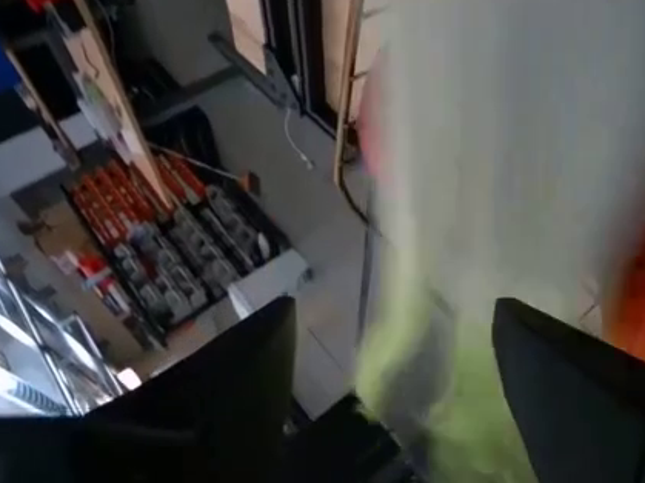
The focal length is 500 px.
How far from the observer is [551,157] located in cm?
14.0

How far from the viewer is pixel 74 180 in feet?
14.157

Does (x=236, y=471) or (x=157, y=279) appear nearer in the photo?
(x=236, y=471)

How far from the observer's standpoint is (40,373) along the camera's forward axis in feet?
16.081

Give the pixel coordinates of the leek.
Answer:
(510, 185)

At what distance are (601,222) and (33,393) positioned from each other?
5.635m

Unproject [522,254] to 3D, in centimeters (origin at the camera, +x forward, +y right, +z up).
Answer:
(15.5, 6.4, -0.4)

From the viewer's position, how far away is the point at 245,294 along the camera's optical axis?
3799mm

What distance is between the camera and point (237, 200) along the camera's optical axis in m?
4.247

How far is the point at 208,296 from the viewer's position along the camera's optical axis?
395.1cm

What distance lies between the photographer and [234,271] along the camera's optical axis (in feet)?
13.205

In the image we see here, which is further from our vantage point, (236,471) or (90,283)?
(90,283)

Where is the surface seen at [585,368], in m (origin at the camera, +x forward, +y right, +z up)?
(0.070, 0.038, -0.019)

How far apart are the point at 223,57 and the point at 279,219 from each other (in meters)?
1.363

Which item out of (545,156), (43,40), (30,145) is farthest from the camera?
(30,145)

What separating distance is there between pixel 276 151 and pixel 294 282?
3.706 feet

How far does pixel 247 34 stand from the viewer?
22.42 inches

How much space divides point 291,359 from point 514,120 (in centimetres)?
9.6
